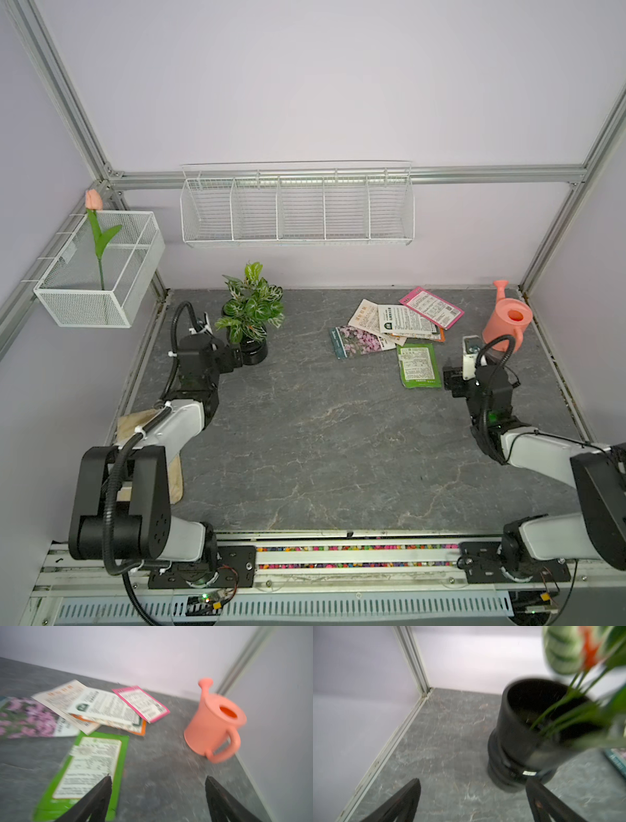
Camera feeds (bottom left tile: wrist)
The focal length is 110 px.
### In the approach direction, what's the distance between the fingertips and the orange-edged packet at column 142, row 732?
7.1 in

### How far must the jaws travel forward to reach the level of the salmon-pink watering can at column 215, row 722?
5.6 in

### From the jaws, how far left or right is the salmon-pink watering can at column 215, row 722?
4.7 in right

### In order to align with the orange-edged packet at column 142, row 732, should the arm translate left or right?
left

